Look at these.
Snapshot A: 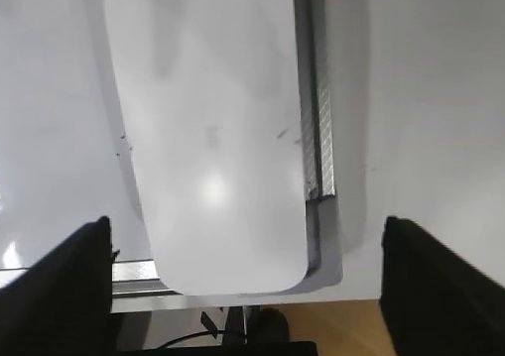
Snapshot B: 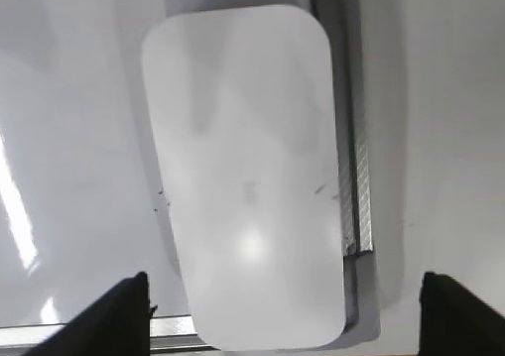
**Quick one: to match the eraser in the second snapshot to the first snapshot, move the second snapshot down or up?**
up

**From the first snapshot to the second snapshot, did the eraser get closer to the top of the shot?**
no

